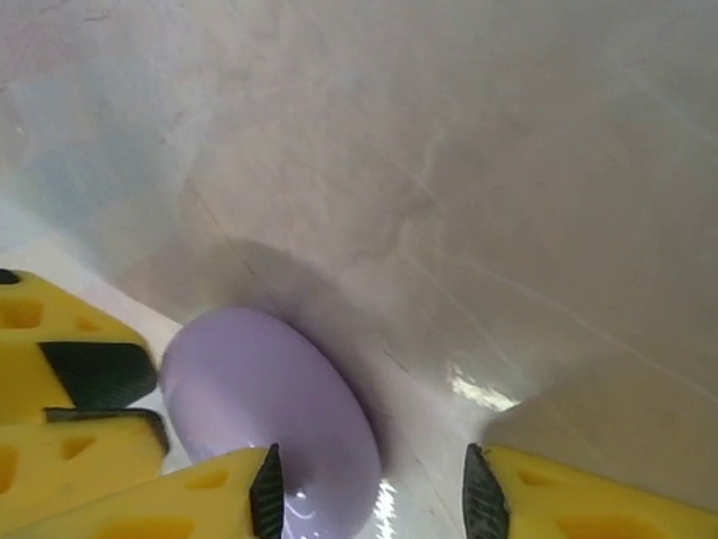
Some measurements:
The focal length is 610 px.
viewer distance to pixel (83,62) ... 12.2cm
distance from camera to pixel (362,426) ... 10.4cm
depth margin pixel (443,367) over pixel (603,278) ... 2.5cm
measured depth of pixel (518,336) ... 7.6cm
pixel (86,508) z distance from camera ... 7.1cm
